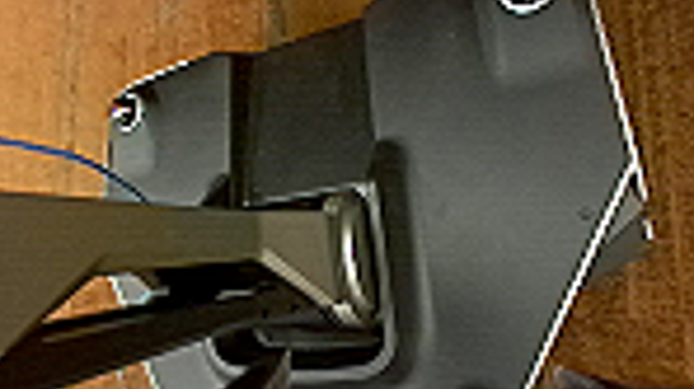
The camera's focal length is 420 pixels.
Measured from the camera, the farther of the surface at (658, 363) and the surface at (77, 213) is the surface at (658, 363).
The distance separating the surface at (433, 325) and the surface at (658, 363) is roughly 410 mm.
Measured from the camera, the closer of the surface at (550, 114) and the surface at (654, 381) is the surface at (550, 114).
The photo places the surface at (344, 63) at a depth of 519 mm.
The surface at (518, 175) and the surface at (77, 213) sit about 330 mm from each other.
